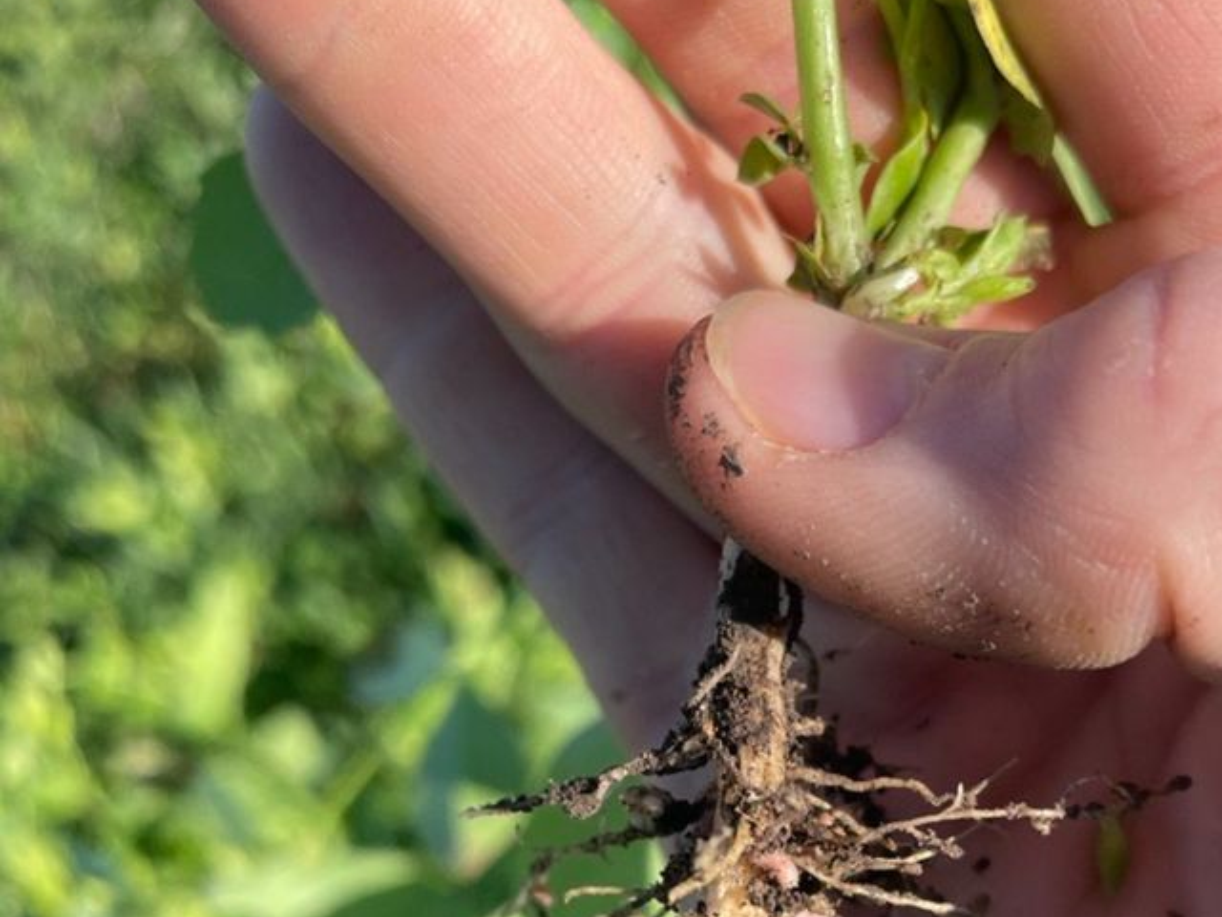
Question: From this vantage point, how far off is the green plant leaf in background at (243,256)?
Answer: 30.3 cm

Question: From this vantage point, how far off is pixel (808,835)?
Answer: 24.4 cm

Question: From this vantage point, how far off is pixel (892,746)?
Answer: 26.8 cm

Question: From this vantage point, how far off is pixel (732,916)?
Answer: 23.9 cm

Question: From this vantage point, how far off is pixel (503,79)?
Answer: 25.0 cm

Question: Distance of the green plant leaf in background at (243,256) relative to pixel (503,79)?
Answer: 6.5 cm

